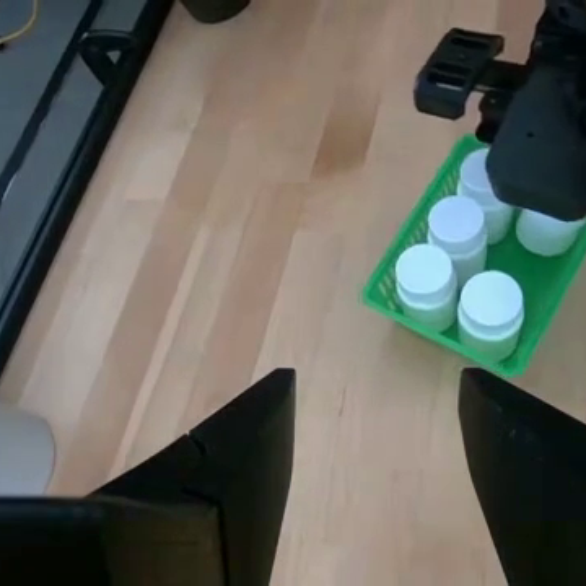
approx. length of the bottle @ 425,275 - 2.1 inches.
